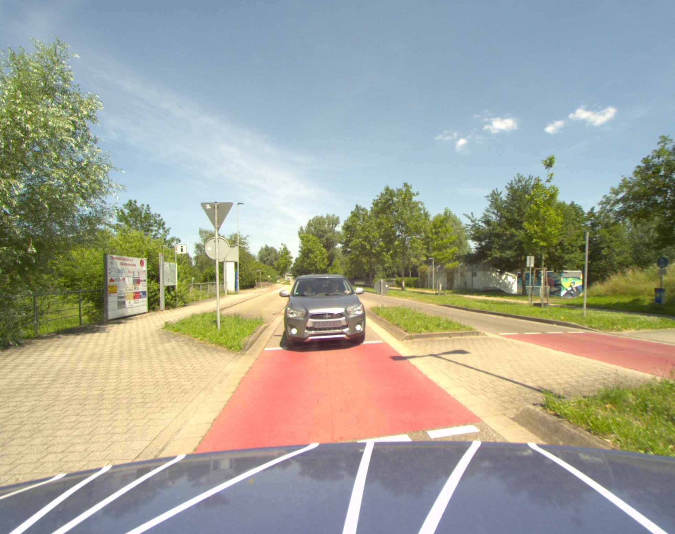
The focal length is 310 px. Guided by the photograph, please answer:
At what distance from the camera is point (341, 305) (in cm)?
688

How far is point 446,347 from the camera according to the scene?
684 cm

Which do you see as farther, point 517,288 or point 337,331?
point 517,288

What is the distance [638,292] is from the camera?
57.8 ft

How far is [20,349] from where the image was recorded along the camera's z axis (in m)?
7.32

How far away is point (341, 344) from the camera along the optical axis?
635cm

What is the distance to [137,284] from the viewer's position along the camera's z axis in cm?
1234

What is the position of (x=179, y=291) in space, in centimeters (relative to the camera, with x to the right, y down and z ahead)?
(-702, 116, 1515)

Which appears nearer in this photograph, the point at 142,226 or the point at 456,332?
the point at 456,332

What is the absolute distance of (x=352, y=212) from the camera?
4916 cm

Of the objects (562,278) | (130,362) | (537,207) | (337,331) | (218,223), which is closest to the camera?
(337,331)

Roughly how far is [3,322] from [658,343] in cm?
1469

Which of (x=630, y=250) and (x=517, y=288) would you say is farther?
(x=630, y=250)

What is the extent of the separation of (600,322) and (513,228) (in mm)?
20990

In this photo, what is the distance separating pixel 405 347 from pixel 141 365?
17.3ft

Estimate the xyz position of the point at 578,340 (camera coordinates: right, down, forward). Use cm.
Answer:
(629, 189, 741)

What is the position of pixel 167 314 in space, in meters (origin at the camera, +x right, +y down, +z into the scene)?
(-6.86, 1.99, 13.73)

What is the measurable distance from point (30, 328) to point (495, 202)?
30957 millimetres

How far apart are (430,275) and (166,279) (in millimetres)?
38594

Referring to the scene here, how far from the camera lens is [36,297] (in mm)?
8900

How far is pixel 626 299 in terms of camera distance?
58.4ft

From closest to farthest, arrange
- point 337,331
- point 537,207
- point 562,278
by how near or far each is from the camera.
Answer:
point 337,331 < point 537,207 < point 562,278

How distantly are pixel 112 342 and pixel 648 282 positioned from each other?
27023 millimetres
